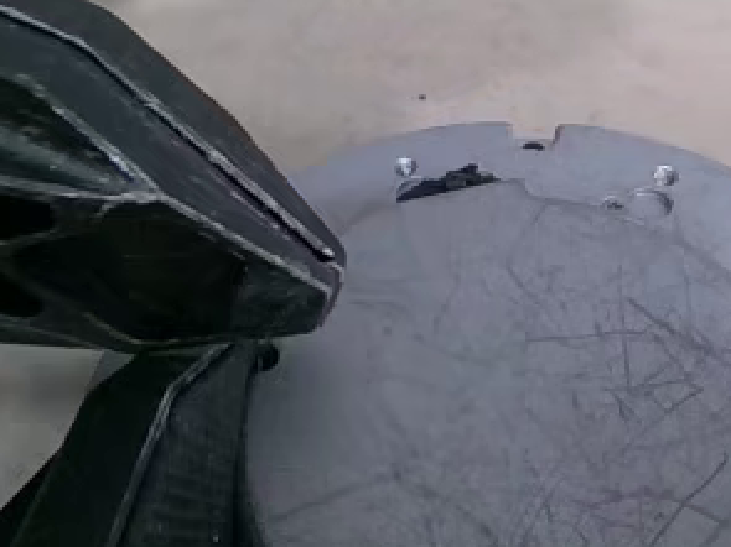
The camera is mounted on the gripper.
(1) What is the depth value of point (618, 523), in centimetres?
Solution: 8.6 centimetres.
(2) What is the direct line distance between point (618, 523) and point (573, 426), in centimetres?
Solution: 1.0 centimetres.
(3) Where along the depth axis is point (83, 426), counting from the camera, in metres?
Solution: 0.077 metres.
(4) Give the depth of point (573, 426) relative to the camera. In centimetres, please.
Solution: 9.2 centimetres.
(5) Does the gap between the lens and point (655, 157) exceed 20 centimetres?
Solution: No.
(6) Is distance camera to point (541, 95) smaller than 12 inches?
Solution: Yes.
